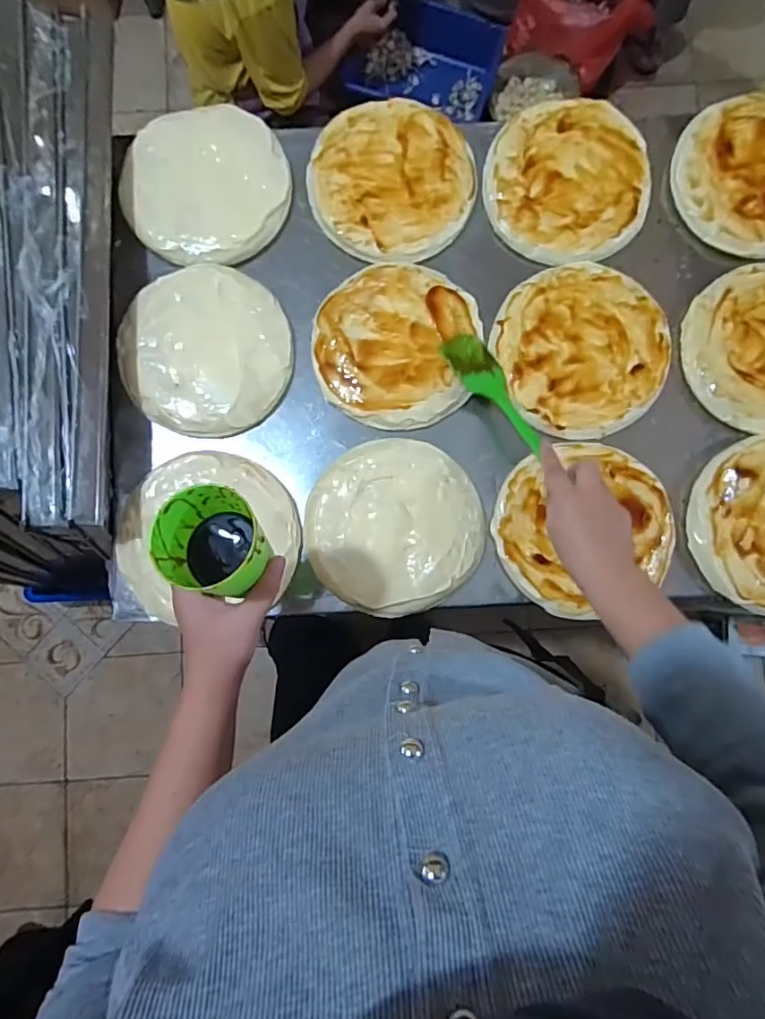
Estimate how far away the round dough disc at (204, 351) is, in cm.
62.2
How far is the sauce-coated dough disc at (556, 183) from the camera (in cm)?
63.7
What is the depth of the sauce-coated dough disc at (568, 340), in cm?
62.5
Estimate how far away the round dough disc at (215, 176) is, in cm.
63.5
